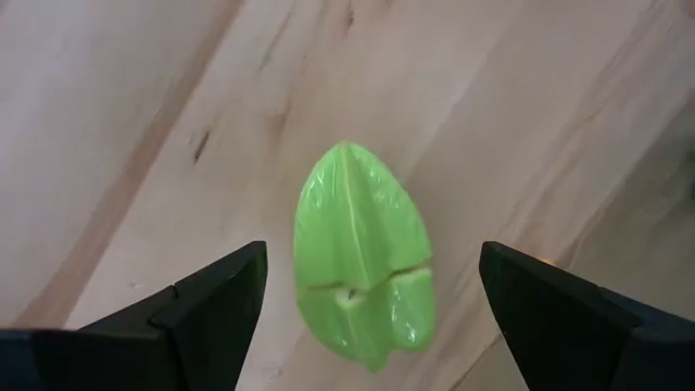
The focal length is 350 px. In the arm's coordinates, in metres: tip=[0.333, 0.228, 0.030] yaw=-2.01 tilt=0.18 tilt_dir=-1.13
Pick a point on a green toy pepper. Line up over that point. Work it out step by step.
Green toy pepper: pixel (363, 249)
Spot straight below the gripper: (380, 257)
Error right in the image ≈ -0.006 m
Error up in the image ≈ 0.003 m
Image right, in the arm's axes = (cos(yaw), sin(yaw)) = (cos(-2.01), sin(-2.01)) = (-0.425, -0.905)
Image up, in the arm's axes = (-sin(yaw), cos(yaw)) = (0.905, -0.425)
Move = error right × image right + error up × image up = -0.006 × (-0.425, -0.905) + 0.003 × (0.905, -0.425) = (0.005, 0.004) m
New position = tip + move = (0.333, 0.228) + (0.005, 0.004) = (0.338, 0.232) m
Distance to move = √(0.005² + 0.004²) = 0.006 m
Already lined up (within 0.02 m)? 0.006 < 0.02, so yes
